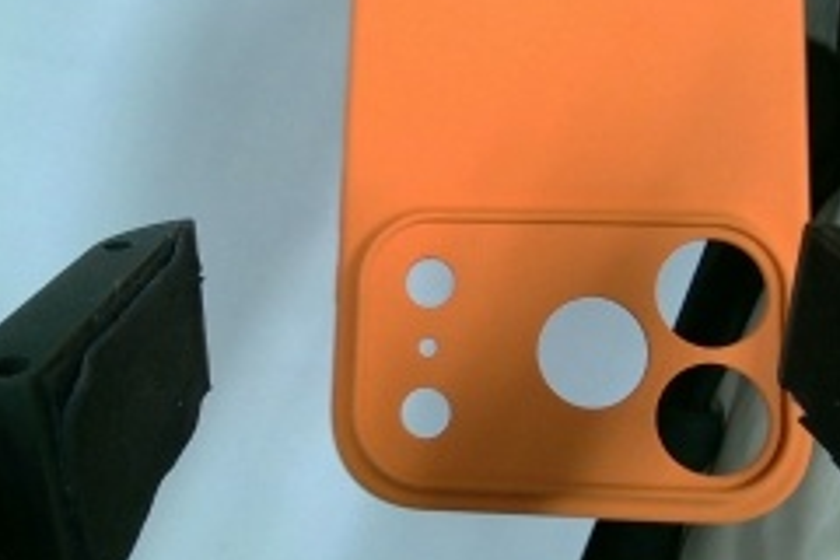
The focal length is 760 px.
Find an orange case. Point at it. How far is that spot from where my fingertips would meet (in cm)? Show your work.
Where the fingertips would meet: pixel (516, 280), depth ≈ 11.2 cm
Orange case: pixel (575, 131), depth ≈ 12.2 cm
Ahead = object depth - fingertip depth = 12.2 - 11.2 = 1.0 cm
Right of the fingertips ≈ 1.1 cm
Down from the fingertips ≈ -2.4 cm
Distance = sqrt(ahead^2 + right^2 + down^2) = sqrt(1.0^2 + 1.1^2 + (-2.4)^2) = 2.8 cm
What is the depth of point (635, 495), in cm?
11.6
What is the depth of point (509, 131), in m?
0.123
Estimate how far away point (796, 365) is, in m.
0.096
